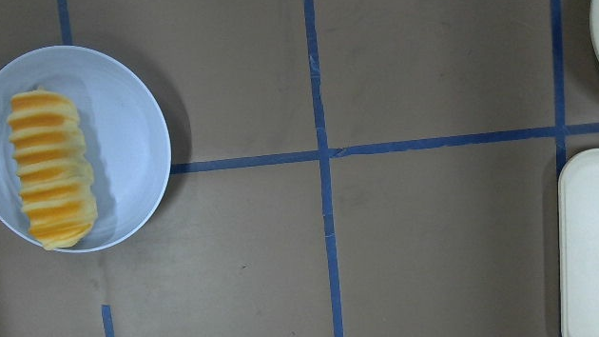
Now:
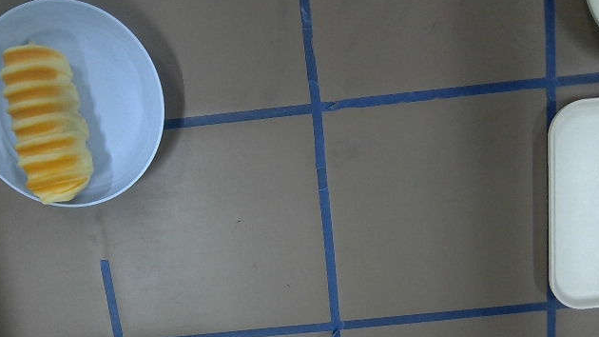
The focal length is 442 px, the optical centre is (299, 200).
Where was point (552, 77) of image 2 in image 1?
[562, 126]
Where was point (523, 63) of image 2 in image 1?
[532, 112]
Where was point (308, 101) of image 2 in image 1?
[315, 147]
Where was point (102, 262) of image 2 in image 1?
[103, 307]
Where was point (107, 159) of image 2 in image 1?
[112, 204]
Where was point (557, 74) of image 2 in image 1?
[567, 123]
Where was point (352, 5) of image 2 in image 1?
[360, 53]
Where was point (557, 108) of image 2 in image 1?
[567, 157]
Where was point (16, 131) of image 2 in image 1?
[21, 177]
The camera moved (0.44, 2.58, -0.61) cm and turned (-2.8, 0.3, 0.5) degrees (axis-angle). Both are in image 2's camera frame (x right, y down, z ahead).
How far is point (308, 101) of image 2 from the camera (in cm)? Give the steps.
Same point in image 1: (315, 147)
Lens distortion: small
With the camera's turn undone = (315, 147) rotated by (2.8, -0.3, -0.5) degrees = (312, 125)
Disparity in y = 125 - 101 = 24 px
Pixels from centre = 125 - 200 = -75 px
Depth = (focal length * move down - pixels from centre * move ahead) / disparity = (442 * 2.58 - (-75) * (-0.61)) / 24 = (1140.36 - 45.75) / 24 = 1094.61 / 24 = 45.6 cm
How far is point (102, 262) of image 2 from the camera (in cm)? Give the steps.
Same point in image 1: (103, 307)
Lens distortion: small
With the camera's turn undone = (103, 307) rotated by (2.8, -0.3, -0.5) degrees = (103, 286)
Disparity in y = 286 - 262 = 24 px
Pixels from centre = 286 - 200 = 86 px
Depth = (focal length * move down - pixels from centre * move ahead) / disparity = (442 * 2.58 - 86 * (-0.61)) / 24 = (1140.36 - (-52.46)) / 24 = 1192.82 / 24 = 49.7 cm
